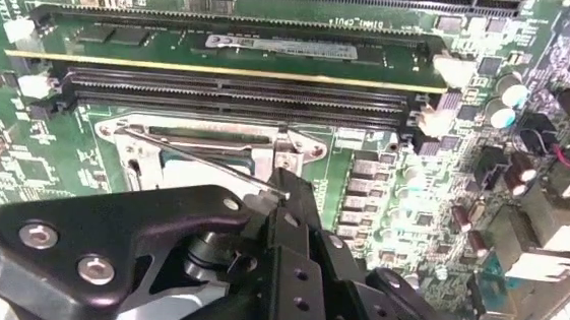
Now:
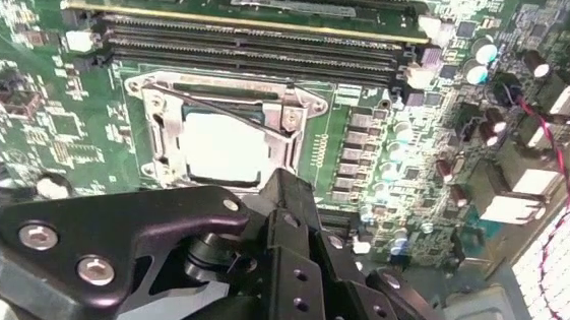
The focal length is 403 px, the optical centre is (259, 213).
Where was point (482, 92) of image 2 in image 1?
[507, 135]
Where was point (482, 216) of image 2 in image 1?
[506, 273]
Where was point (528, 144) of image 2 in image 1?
[562, 194]
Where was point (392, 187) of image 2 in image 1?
[402, 233]
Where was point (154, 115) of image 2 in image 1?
[130, 161]
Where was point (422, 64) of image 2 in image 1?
[437, 109]
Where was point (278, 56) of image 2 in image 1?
[268, 97]
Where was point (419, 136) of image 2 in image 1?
[432, 181]
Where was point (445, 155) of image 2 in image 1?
[462, 201]
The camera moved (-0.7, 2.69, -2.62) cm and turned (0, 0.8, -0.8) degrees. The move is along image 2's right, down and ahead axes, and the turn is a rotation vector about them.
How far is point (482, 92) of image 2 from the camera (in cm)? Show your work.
Match in image 1: (507, 135)
Lens distortion: small
Without the rotation = (507, 135) rotated by (0, -0.8, 0.8) degrees = (500, 139)
Shift in y = 139 - 92 = 47 px
Pixels from centre = 139 - 213 = -74 px
Depth = (focal length * move down - pixels from centre * move ahead) / shift = (403 * 2.69 - (-74) * (-2.62)) / 47 = (1084.07 - 193.88) / 47 = 890.19 / 47 = 18.9 cm
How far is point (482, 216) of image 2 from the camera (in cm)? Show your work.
Match in image 1: (506, 273)
Lens distortion: small
Without the rotation = (506, 273) rotated by (0, -0.8, 0.8) degrees = (497, 276)
Shift in y = 276 - 216 = 60 px
Pixels from centre = 276 - 213 = 63 px
Depth = (focal length * move down - pixels from centre * move ahead) / shift = (403 * 2.69 - 63 * (-2.62)) / 60 = (1084.07 - (-165.06)) / 60 = 1249.13 / 60 = 20.8 cm
